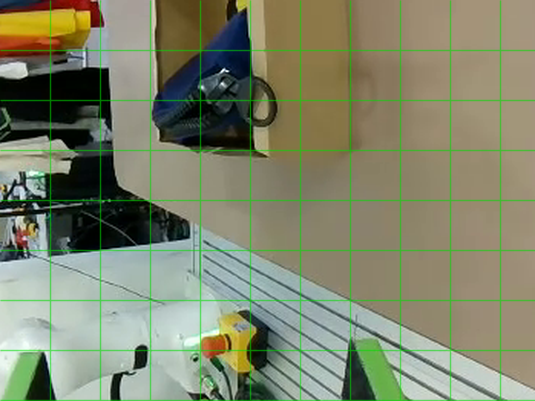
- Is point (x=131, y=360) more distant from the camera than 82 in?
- No.
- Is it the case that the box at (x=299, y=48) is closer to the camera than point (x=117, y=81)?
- Yes.
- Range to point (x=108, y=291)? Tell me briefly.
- I'd estimate 78.6 in.
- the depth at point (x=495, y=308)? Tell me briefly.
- 13.9 in, roughly.
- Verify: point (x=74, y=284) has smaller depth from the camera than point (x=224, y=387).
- No.
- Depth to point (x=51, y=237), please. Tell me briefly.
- I'd say 118.3 in.
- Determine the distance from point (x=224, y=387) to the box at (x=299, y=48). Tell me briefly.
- Around 27.9 in, point to point.
